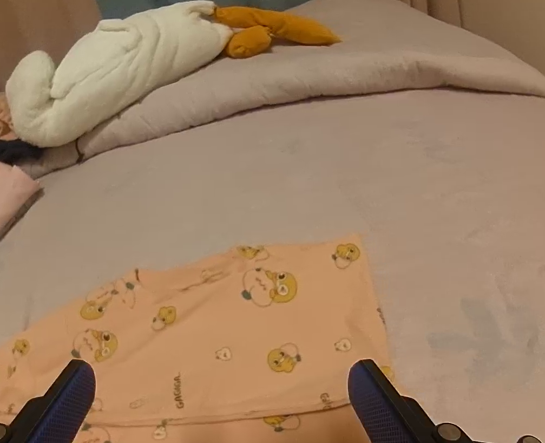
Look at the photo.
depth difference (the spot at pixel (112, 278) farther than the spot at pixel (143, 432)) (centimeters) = 14
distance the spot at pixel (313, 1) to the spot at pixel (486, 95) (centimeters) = 78
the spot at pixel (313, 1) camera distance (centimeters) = 104
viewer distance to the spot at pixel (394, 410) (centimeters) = 8
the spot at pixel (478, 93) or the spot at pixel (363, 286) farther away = spot at pixel (478, 93)
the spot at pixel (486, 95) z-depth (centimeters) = 55
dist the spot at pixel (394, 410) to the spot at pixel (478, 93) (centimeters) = 70
